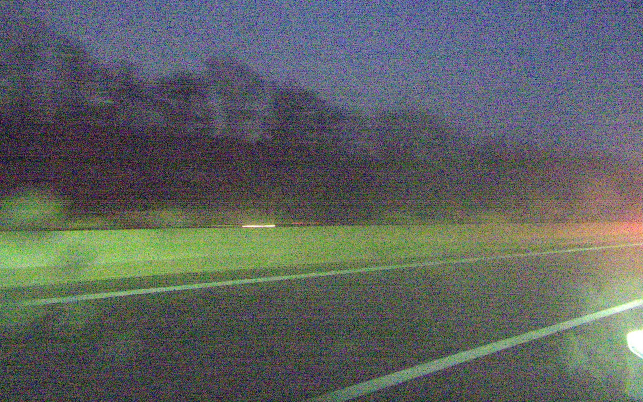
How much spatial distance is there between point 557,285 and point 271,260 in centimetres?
590

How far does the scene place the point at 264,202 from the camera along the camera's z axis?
116ft

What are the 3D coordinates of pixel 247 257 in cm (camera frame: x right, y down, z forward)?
(-175, 120, 756)

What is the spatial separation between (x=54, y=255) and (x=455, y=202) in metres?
50.3

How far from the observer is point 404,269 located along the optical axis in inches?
296

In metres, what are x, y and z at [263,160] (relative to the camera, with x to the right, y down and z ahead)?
(-6.64, -4.57, 36.29)

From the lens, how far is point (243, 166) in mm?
34886

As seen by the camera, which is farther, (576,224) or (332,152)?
(332,152)

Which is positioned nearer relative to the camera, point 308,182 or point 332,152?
point 308,182

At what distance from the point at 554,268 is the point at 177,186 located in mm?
32104

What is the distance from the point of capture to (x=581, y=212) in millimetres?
17484

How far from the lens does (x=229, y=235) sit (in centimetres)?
754

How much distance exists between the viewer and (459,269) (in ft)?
25.0

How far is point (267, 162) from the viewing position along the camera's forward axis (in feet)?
117

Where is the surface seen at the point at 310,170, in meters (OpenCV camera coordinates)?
(-1.52, -3.69, 37.93)

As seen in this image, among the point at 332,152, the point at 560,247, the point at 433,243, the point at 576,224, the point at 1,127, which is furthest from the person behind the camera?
the point at 332,152

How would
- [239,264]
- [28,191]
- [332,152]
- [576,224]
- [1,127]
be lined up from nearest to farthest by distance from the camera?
[239,264] < [576,224] < [28,191] < [1,127] < [332,152]

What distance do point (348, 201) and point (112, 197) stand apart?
2443 cm

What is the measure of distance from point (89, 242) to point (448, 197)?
50.1 meters

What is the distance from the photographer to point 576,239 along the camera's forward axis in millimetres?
15027

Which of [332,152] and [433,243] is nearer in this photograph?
[433,243]

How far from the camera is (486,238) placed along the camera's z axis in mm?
12035

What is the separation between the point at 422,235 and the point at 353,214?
27.4 m
